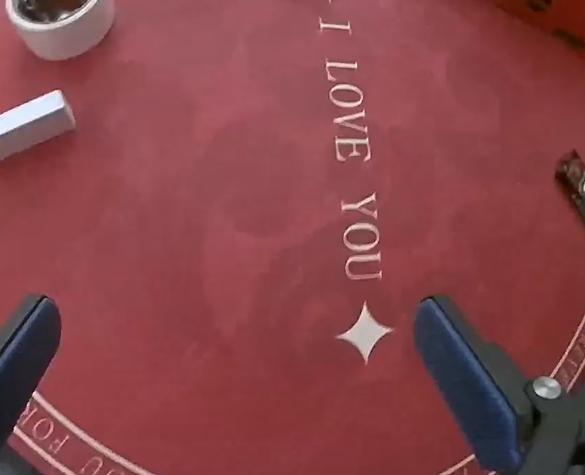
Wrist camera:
Of the surface at (472, 275) and the surface at (437, 332), the camera is closer to the surface at (437, 332).
The additional distance from the camera to the surface at (472, 205), beyond the surface at (22, 257), is 2 inches.
The scene depth at the surface at (58, 427) is 6 inches.
From the lens, the surface at (495, 283) is about 8 inches away.
The depth of the surface at (530, 95) is 9 inches.
